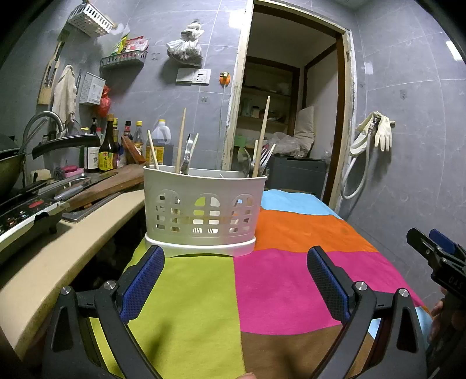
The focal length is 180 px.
width of the white plastic utensil caddy seen at (x=204, y=211) in scene: 172 mm
estimated depth of the white plastic utensil caddy seen at (x=204, y=211): 240 mm
lens-to-colourful patchwork cloth seen at (x=222, y=317) distance: 154 mm
